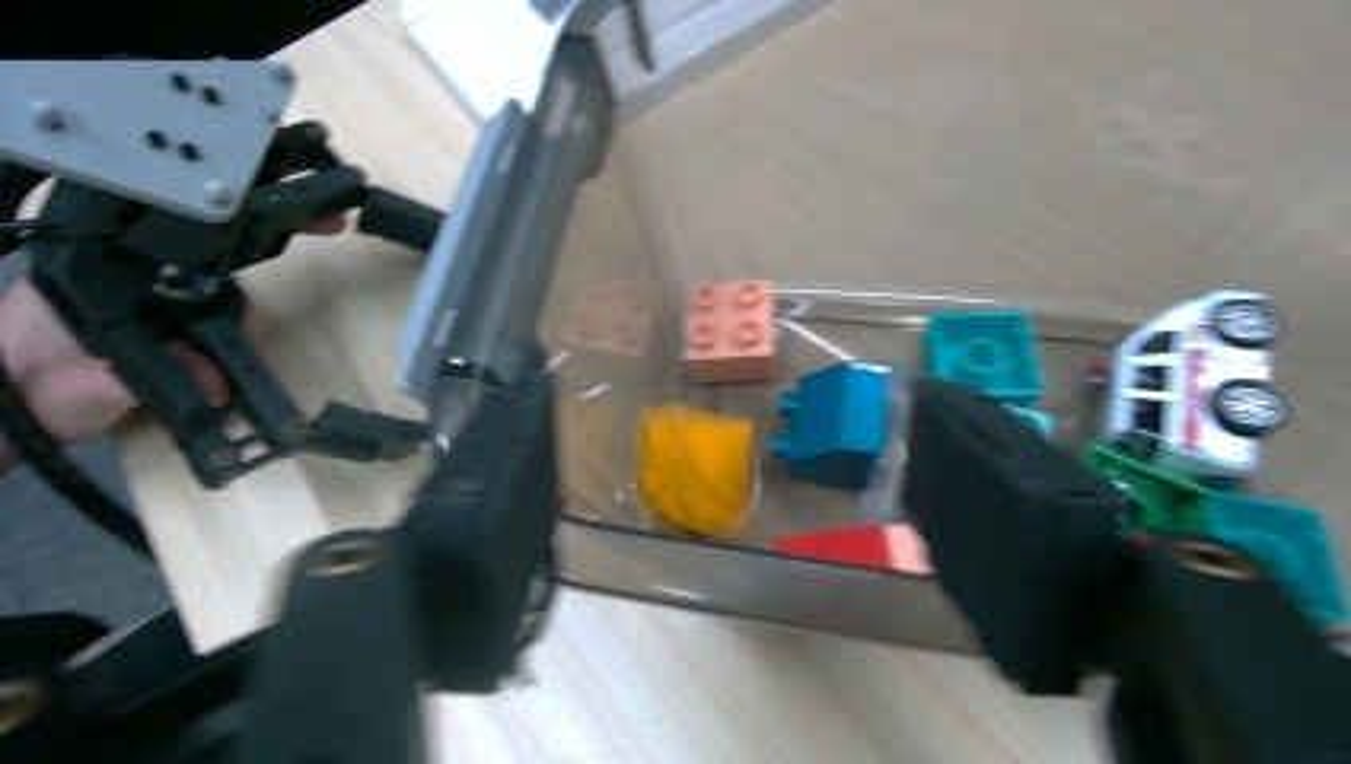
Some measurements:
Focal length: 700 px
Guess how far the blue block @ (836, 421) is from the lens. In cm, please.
Depth: 21.6 cm.

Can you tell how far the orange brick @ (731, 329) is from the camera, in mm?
The orange brick @ (731, 329) sits about 250 mm away.

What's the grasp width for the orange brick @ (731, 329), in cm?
That'd be about 3.2 cm.

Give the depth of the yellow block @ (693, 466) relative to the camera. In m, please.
0.218 m, roughly.

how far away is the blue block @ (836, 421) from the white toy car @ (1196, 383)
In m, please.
It's about 0.103 m.

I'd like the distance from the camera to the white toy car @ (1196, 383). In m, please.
About 0.199 m.

